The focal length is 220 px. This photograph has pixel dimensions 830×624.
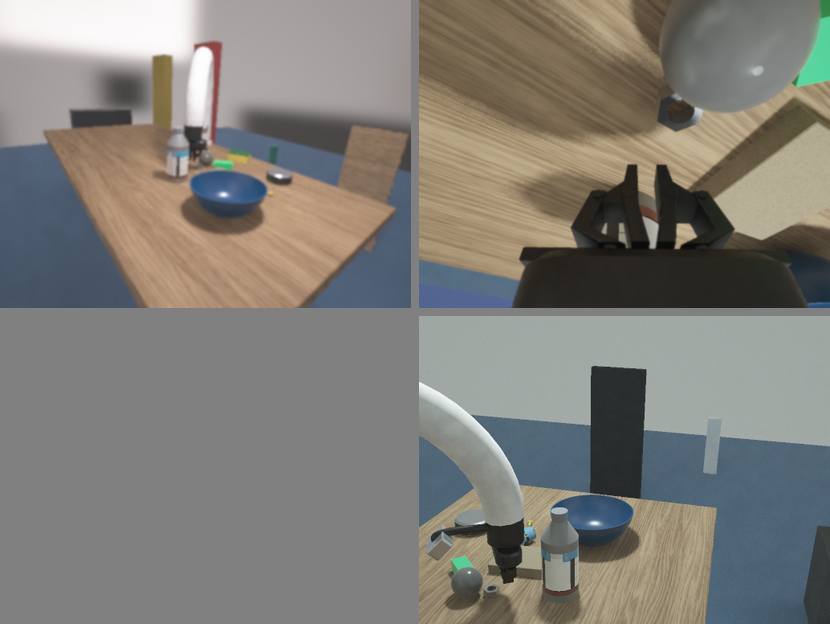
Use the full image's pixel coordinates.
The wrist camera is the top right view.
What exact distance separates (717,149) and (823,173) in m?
0.070

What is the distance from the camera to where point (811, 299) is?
194 mm

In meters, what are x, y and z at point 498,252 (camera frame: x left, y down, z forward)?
(0.170, 0.132, 0.299)

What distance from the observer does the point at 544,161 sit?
18.0cm

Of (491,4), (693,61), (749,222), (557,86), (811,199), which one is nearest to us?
(693,61)

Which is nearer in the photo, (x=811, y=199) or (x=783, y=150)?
(x=783, y=150)

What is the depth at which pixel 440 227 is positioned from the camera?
25.7cm

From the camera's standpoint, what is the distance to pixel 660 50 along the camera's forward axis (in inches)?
3.56

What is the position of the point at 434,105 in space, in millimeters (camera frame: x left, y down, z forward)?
(126, -32, 147)

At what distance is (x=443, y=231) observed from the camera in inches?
10.41

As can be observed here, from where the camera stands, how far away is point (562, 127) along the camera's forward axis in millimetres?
157

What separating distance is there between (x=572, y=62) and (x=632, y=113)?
4.8cm

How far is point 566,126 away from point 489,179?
9.8cm

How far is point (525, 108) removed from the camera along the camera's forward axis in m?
0.147

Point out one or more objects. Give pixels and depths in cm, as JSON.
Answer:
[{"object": "ball", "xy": [736, 49], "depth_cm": 6.8}, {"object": "nut", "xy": [675, 117], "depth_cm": 14.1}, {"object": "box", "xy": [776, 176], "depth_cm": 15.7}]

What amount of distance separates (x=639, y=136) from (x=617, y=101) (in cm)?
3.2

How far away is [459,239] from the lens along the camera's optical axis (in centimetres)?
27.6
